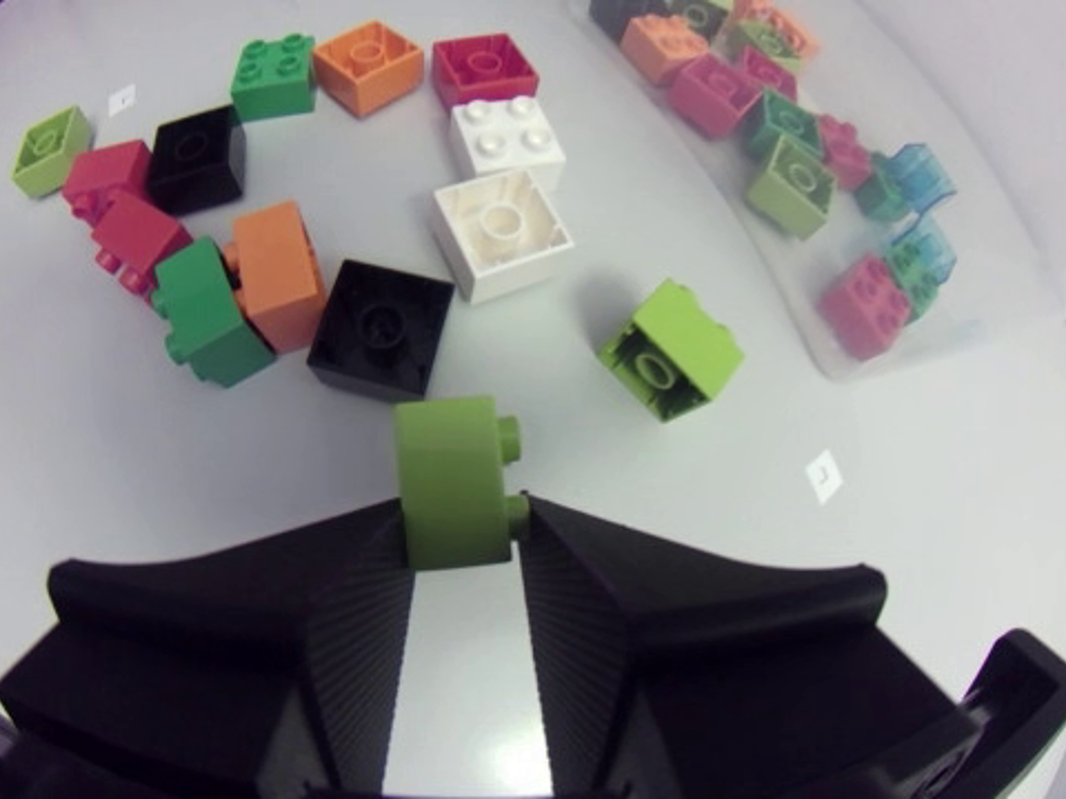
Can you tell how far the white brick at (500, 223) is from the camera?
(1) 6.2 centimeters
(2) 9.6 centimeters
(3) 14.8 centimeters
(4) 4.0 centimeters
(3)
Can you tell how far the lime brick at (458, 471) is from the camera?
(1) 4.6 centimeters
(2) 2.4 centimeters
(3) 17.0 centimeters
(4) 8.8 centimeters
(4)
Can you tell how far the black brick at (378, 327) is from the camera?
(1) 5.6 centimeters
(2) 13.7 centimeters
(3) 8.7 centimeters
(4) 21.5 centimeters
(2)
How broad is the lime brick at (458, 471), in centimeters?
1.9 centimeters.
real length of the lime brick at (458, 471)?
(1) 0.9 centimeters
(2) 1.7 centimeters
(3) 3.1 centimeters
(3)
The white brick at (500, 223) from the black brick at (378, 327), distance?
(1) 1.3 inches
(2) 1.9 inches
(2)
